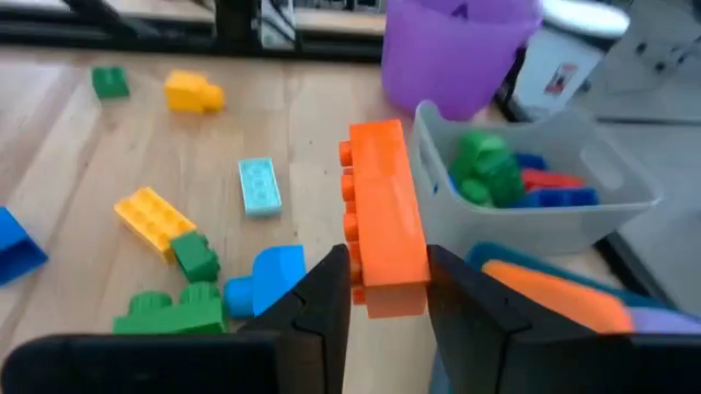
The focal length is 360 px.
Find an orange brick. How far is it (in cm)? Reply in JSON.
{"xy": [385, 212], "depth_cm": 10.9}
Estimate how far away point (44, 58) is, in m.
0.43
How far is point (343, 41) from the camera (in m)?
0.54
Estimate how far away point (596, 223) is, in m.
0.30
